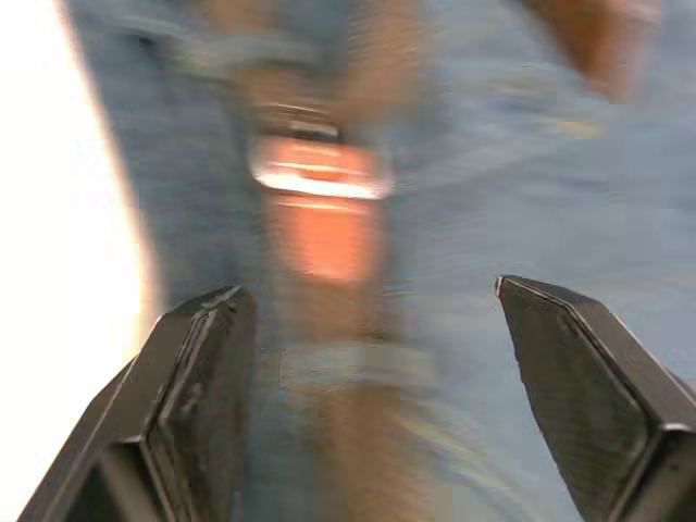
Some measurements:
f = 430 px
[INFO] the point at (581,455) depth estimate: 2.8 inches.
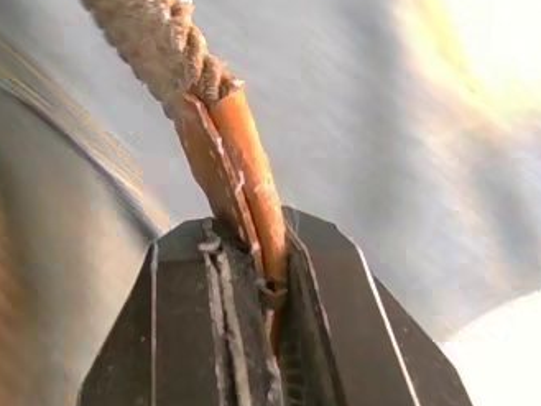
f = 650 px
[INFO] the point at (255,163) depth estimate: 3.0 inches.
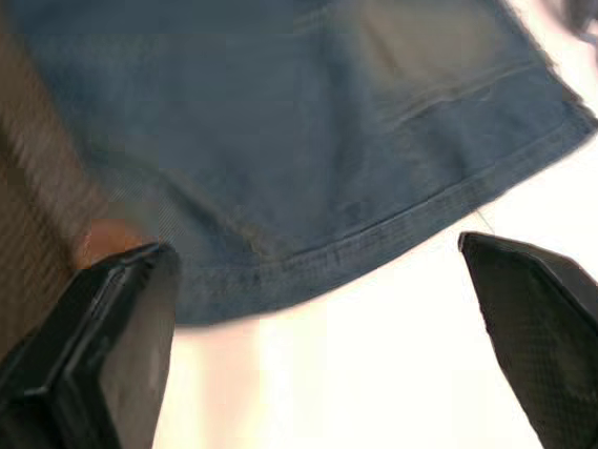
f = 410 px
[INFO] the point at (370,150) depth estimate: 9.2 inches.
